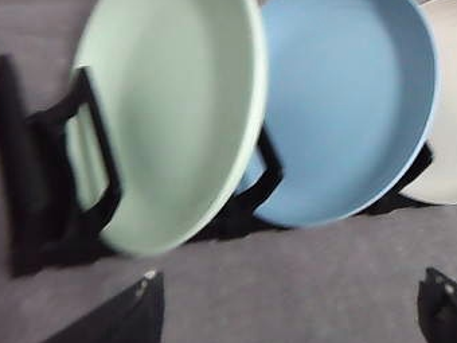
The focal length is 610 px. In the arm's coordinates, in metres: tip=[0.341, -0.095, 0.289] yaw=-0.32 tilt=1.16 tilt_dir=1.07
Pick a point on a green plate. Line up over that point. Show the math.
Green plate: at (171, 49)
Going straight down, the gripper lands: below the picture
Gap right in the picture ~ -0.027 m
Gap up in the picture ~ 0.281 m
Picture right, in the arm's axes = (cos(yaw), sin(yaw)) = (cos(-0.32), sin(-0.32)) = (0.949, -0.315)
Picture up, in the arm's axes = (-sin(yaw), cos(yaw)) = (0.315, 0.949)
Move = gap right * picture right + gap up * picture up = -0.027 * (0.949, -0.315) + 0.281 * (0.315, 0.949) = (0.063, 0.275) m
New position = tip + move = (0.341, -0.095) + (0.063, 0.275) = (0.404, 0.180) m
Length of the move = sqrt(0.063**2 + 0.275**2) = 0.282 m
Lined up already (within 0.02 m)? 0.282 >= 0.02, so no
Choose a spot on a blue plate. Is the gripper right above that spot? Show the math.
Blue plate: at (354, 71)
Going straight down, the gripper lands: below the picture
Gap right in the picture ~ 0.112 m
Gap up in the picture ~ 0.312 m
Picture right, in the arm's axes = (cos(yaw), sin(yaw)) = (cos(-0.32), sin(-0.32)) = (0.949, -0.315)
Picture up, in the arm's axes = (-sin(yaw), cos(yaw)) = (0.315, 0.949)
Move = gap right * picture right + gap up * picture up = 0.112 * (0.949, -0.315) + 0.312 * (0.315, 0.949) = (0.205, 0.261) m
New position = tip + move = (0.341, -0.095) + (0.205, 0.261) = (0.546, 0.166) m
Length of the move = sqrt(0.205**2 + 0.261**2) = 0.332 m
Lined up (within 0.02 m)? 0.332 >= 0.02, so no
